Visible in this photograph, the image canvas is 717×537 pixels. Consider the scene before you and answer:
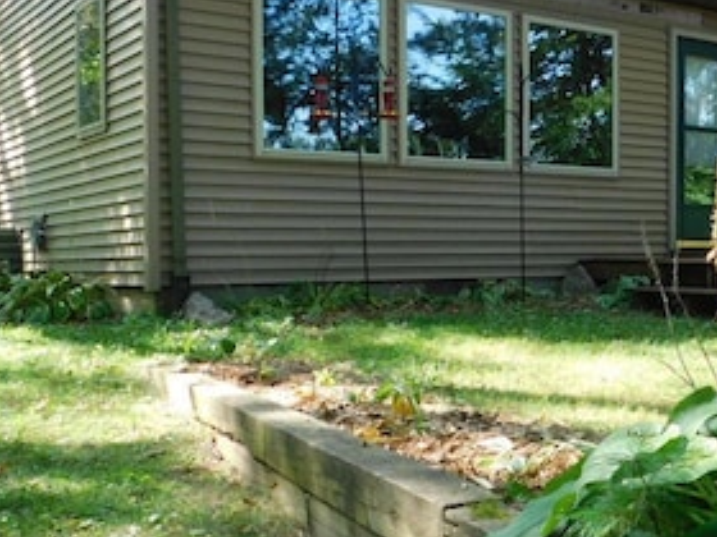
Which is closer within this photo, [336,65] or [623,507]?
[623,507]

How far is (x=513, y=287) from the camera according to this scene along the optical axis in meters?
7.68

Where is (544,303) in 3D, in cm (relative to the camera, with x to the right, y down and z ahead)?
(148, 28, 720)

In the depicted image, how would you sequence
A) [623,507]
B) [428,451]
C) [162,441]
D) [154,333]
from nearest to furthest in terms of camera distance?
1. [623,507]
2. [428,451]
3. [162,441]
4. [154,333]

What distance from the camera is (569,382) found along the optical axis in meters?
3.69

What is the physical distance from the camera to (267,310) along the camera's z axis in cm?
647

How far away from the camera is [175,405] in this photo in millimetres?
3888

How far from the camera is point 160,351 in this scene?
5.21 meters

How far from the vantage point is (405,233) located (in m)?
7.56

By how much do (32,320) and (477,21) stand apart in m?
4.27

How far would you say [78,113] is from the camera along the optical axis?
28.7ft

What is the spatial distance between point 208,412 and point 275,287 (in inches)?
151

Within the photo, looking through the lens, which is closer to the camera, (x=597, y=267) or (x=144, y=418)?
(x=144, y=418)

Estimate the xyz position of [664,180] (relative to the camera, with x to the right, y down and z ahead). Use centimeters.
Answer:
(297, -87, 857)

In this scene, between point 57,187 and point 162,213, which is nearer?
point 162,213

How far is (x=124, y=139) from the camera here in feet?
24.7

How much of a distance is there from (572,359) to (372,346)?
1039 millimetres

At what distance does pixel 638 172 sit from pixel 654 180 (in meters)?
0.22

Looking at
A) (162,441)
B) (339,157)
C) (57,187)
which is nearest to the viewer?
(162,441)

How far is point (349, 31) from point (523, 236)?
7.37 feet

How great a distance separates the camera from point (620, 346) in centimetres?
472

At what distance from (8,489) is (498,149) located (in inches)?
222

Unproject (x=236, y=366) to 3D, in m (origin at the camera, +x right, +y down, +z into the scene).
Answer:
(-0.49, 0.42, 4.04)
